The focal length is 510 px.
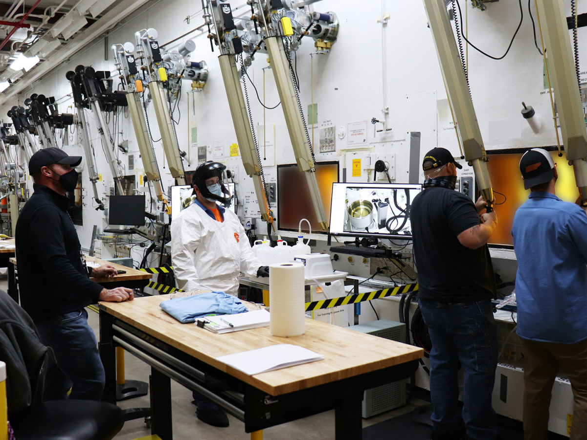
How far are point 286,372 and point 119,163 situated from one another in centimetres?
768

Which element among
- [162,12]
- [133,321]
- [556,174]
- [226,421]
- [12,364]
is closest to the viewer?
[12,364]

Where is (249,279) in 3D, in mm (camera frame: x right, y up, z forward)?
(-336, -456, 3924)

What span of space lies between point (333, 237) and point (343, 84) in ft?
4.52

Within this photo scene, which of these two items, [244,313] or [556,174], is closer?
[244,313]

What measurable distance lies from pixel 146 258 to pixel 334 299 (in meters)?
3.92

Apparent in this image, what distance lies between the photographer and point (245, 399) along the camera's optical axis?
146 cm

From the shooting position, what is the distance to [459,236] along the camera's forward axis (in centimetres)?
256

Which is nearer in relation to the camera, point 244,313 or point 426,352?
point 244,313

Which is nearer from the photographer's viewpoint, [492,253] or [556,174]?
[556,174]

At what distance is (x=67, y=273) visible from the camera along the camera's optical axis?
236 cm

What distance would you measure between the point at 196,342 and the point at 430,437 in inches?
74.2

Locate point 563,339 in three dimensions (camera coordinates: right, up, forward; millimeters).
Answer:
(1229, -545, 2339)

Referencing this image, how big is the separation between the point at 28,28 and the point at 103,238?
12.4 feet

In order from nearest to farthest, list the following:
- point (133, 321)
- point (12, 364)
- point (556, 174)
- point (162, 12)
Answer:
point (12, 364)
point (133, 321)
point (556, 174)
point (162, 12)

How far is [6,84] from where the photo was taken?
1175 cm

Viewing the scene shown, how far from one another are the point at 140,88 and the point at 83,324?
4711 millimetres

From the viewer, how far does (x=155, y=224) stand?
23.4ft

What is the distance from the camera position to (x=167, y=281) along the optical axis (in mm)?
6374

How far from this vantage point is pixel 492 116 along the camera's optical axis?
349cm

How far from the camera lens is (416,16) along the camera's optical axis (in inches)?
154

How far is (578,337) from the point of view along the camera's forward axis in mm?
2308

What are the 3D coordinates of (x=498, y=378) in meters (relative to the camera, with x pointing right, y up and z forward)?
(1.23, -0.95, 3.08)
